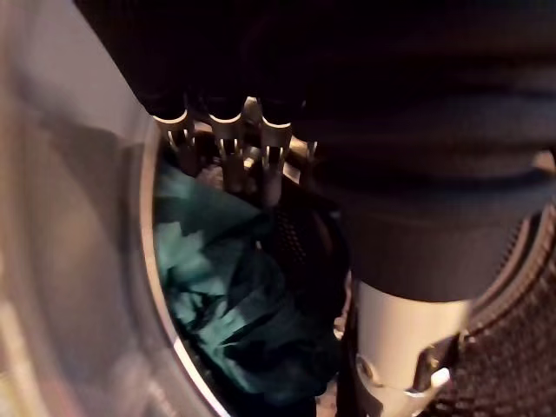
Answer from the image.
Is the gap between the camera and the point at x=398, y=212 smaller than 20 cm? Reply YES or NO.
YES
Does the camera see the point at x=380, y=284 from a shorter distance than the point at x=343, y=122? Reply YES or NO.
NO
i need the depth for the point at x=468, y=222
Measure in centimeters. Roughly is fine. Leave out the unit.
8
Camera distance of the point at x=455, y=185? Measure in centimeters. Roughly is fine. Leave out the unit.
7
